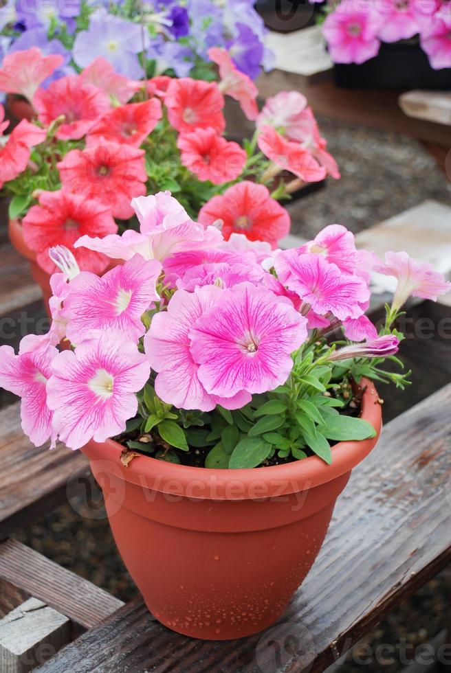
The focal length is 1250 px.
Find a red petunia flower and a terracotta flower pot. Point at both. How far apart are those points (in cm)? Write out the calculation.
Red petunia flower: pixel (67, 228), depth ≈ 105.5 cm
Terracotta flower pot: pixel (223, 531), depth ≈ 82.2 cm
Offset across the image ≈ 25.6 cm
Depth offset = 105.5 − 82.2 = 23.3 cm
Distance = √(offset across the image² + depth offset²) = √(25.6² + 23.3²) = 34.6 cm
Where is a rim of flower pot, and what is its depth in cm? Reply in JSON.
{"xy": [243, 477], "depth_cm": 80.3}
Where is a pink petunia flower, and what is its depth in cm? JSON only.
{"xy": [180, 355], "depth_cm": 78.4}
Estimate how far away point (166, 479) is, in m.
0.81
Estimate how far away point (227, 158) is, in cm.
110.1
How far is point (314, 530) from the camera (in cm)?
85.6
